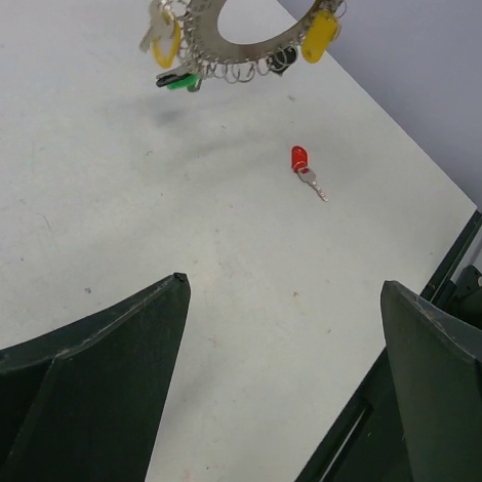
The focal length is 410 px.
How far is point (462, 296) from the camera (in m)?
0.511
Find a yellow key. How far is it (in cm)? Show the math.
Position in the image: (324, 30)
Endpoints: (304, 58), (333, 15)
Apparent span = √((333 - 304)² + (58 - 15)²) = 52 px
Real span ≈ 3.8 cm
Depth = focal length · real span / apparent span = 410 · 3.8 / 52 = 30.0 cm
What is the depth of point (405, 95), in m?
0.720
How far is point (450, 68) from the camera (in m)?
0.658
